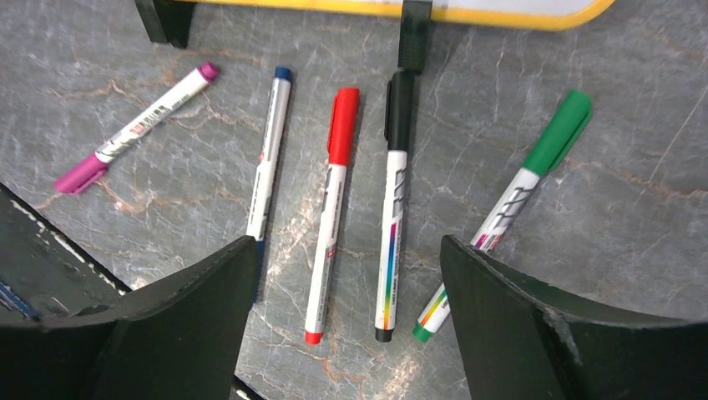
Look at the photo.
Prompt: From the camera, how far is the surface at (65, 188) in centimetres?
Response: Around 24.4 centimetres.

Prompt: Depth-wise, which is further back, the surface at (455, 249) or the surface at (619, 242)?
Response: The surface at (619, 242).

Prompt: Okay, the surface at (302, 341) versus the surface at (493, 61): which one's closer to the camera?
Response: The surface at (493, 61).

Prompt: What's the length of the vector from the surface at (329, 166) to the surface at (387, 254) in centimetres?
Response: Around 5.6 centimetres.

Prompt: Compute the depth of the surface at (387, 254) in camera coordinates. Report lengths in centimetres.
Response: Around 18.5 centimetres.

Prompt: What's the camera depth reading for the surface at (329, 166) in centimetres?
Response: Around 19.5 centimetres.

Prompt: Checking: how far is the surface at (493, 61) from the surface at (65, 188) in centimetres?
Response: Around 28.2 centimetres.

